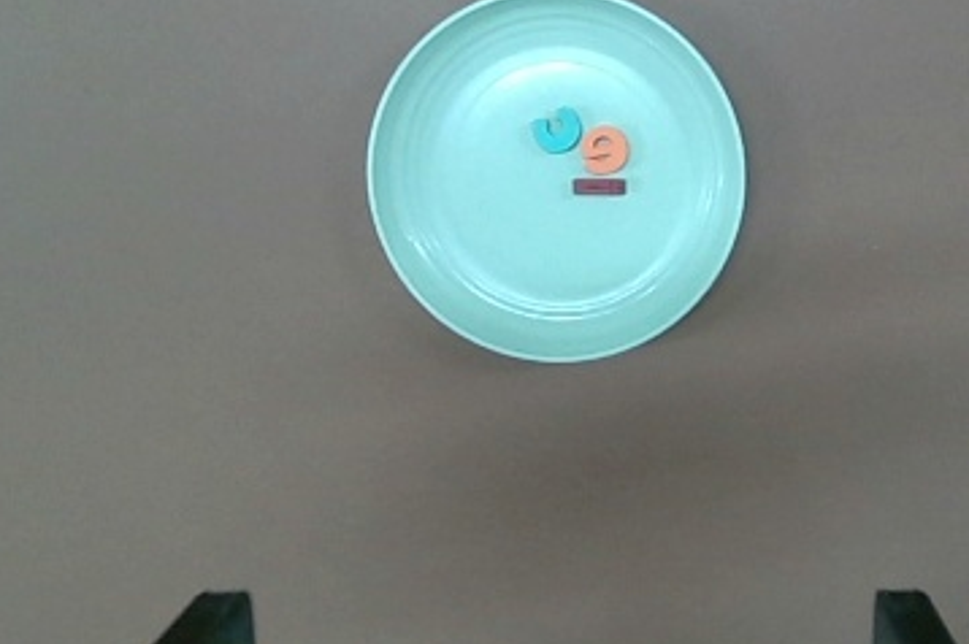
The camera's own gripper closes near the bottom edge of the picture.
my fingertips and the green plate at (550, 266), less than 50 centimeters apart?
yes

